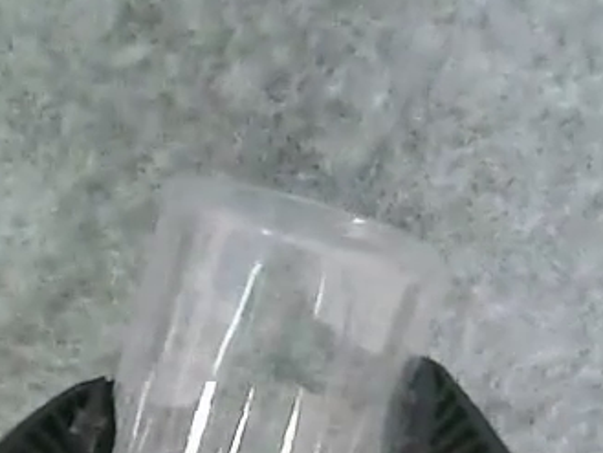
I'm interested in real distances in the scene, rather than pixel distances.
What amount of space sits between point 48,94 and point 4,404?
0.064 metres

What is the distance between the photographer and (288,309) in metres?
0.148

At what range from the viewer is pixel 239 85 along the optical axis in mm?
166

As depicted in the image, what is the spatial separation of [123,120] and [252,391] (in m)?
0.061

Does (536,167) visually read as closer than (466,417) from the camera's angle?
No

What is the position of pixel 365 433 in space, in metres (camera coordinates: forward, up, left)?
(0.149, -0.038, -0.012)

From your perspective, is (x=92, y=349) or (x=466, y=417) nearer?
(x=466, y=417)

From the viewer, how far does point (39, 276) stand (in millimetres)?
166

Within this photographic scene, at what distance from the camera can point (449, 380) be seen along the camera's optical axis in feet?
0.421

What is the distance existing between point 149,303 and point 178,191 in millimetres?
23

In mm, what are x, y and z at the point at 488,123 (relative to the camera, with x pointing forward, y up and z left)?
(165, 20, -37)

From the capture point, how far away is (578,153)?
165 mm

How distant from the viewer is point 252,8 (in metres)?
0.166

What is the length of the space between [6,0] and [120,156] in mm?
39

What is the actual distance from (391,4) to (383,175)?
0.110 ft

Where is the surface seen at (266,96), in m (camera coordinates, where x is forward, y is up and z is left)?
(0.166, 0.026, 0.007)

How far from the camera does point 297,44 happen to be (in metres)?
0.166

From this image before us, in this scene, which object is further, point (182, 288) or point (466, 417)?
point (182, 288)

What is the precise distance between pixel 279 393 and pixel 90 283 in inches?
1.85

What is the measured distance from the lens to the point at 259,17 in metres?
0.166

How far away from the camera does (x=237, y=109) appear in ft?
0.545
